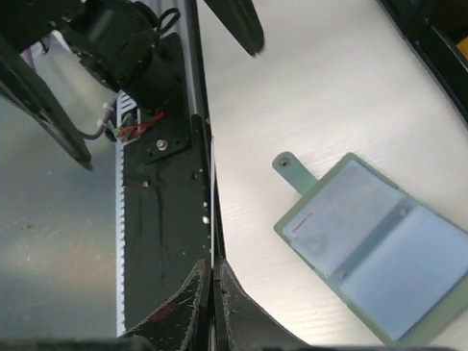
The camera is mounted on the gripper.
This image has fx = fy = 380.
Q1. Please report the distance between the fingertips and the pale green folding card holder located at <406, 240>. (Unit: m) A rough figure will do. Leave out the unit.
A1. 0.22

